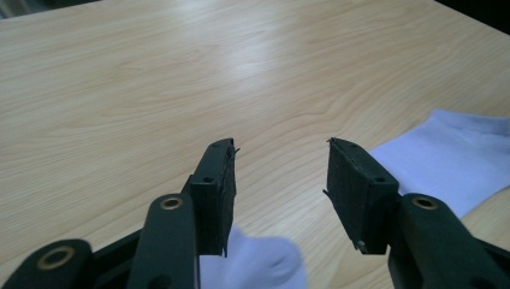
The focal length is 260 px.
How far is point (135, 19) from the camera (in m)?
0.358
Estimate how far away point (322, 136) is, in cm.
24.8
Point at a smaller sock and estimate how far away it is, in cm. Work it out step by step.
Position in the image: (446, 159)
Edge pixels: (428, 119), (482, 200)
Span in the image = √((482 - 428)² + (200 - 119)²) = 97 px
Physical span ≈ 9.0 cm
Distance = focal length × physical span / span in the image = 260 × 9.0 / 97 = 24.1 cm
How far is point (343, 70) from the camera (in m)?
0.311
